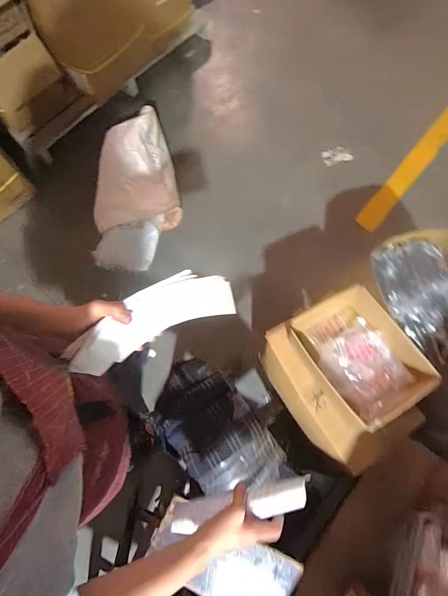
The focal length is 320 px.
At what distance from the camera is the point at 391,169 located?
4.986 feet

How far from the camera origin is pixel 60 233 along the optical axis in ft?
5.54

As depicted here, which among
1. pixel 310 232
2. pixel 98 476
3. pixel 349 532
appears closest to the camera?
pixel 98 476

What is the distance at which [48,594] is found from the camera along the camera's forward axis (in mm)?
234

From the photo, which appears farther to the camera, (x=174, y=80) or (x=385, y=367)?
(x=174, y=80)

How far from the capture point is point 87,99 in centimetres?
165.3

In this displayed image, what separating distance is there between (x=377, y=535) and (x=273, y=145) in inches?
67.75

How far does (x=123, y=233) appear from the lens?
58.50 inches

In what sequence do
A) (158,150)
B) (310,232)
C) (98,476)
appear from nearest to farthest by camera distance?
(98,476), (158,150), (310,232)

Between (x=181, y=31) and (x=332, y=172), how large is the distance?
1.17m

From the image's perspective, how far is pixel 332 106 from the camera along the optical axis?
1.68 metres

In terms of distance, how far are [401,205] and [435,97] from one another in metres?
0.58

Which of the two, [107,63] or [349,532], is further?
[107,63]

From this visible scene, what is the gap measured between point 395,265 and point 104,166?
118.8 centimetres

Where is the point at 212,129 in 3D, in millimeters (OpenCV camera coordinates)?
(-62, -915, 1728)

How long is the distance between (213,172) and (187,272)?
4.529 ft

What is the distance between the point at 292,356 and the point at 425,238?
1.851 feet

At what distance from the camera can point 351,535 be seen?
3.608 ft

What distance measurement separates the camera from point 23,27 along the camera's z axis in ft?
4.80

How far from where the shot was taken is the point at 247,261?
166.4 centimetres

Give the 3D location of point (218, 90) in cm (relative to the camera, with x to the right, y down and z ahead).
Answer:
(-2.9, -114.7, 175.4)

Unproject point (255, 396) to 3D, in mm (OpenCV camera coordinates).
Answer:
(129, 410, 1323)
